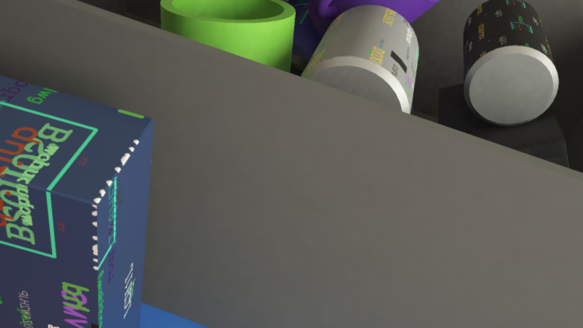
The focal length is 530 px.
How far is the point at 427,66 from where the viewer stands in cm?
64.6

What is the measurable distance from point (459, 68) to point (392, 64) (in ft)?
1.155

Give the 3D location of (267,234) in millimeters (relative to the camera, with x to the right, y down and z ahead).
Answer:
(-14, 42, 318)

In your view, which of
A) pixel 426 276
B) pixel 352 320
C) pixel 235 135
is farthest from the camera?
pixel 352 320

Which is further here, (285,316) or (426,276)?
(285,316)

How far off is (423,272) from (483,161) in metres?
0.083

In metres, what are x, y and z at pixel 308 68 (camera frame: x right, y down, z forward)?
(0.010, -0.058, 0.324)

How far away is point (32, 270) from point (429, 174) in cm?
19.0

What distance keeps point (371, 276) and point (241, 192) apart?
9.2 cm

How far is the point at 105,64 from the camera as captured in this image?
27.5 cm

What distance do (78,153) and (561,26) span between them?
0.543m

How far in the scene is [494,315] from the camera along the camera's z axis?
30.8 centimetres

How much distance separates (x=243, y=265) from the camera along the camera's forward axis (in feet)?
1.116

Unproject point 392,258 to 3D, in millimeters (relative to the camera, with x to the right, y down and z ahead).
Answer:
(57, 53, 302)

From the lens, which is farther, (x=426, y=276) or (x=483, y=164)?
(x=426, y=276)

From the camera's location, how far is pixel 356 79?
0.312m

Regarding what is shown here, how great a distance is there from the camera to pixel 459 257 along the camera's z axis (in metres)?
0.289

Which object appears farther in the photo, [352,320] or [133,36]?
[352,320]

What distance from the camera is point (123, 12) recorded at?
27.78 inches

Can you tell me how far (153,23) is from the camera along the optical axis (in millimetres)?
704

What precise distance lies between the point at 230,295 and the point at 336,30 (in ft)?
0.636

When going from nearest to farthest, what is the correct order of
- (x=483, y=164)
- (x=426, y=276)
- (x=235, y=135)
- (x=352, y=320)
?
(x=483, y=164), (x=235, y=135), (x=426, y=276), (x=352, y=320)

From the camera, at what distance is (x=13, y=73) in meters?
0.295
